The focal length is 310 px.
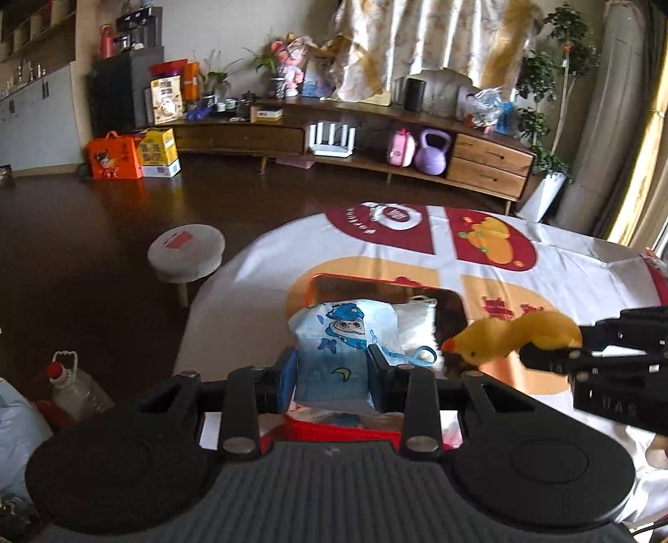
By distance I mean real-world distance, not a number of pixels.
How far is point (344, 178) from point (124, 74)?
1.687m

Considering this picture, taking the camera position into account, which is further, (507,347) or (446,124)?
(446,124)

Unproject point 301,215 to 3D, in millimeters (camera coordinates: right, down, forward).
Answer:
(-146, -311, 1523)

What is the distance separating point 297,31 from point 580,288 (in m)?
1.952

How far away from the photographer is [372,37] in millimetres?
1380

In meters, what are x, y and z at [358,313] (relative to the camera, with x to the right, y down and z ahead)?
(0.015, 0.019, 0.169)

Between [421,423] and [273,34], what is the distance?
2.154 metres

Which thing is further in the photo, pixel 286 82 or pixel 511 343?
pixel 286 82

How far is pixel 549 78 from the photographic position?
1178mm

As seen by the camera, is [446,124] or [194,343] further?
[446,124]

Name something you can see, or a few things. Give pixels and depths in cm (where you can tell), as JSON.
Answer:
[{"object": "white mask", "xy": [415, 322], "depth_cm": 28.7}, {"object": "small round stool", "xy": [185, 253], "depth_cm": 94.8}, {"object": "duck", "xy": [513, 334], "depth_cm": 17.4}, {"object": "plastic jug", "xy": [71, 384]}, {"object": "red tin box", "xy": [375, 288], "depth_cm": 36.7}, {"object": "long wooden cabinet", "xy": [480, 159], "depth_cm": 154.6}]

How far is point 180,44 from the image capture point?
1555 millimetres

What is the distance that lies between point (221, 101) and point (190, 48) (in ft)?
1.702

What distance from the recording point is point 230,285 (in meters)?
0.424

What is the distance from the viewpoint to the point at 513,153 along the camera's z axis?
4.837ft

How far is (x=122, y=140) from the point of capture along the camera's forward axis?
62.16 inches

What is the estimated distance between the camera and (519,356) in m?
0.173

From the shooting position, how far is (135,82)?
144.8 centimetres
